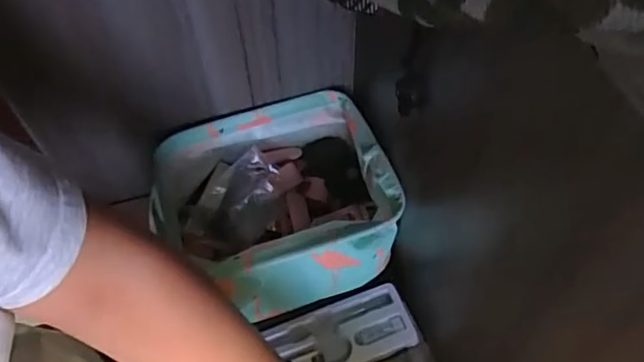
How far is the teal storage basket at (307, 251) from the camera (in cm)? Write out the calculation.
Edges: (152, 231), (385, 153)
True size ≈ 23.6 cm
Apparent size = √((385 − 152)² + (231 − 153)²) = 246 px
Focal length ≈ 540 px
Depth = focal length × true size / apparent size = 540 × 23.6 / 246 = 51.8 cm
